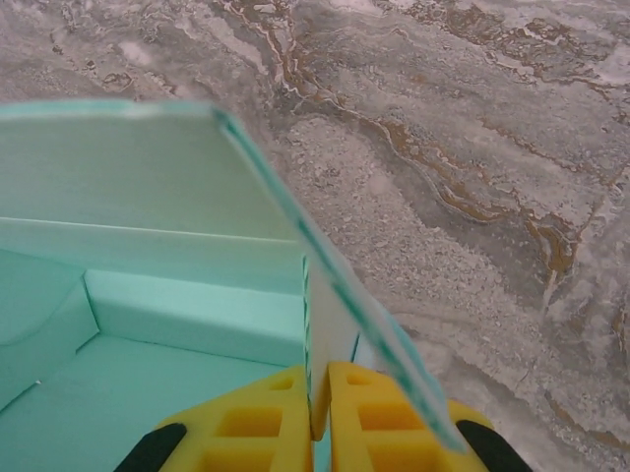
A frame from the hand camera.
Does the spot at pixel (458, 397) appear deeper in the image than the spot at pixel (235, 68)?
No.

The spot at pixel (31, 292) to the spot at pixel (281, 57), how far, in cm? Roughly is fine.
Around 19 cm.

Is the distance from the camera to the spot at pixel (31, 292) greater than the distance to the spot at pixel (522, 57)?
No.

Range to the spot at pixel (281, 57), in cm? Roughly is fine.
Around 25 cm.

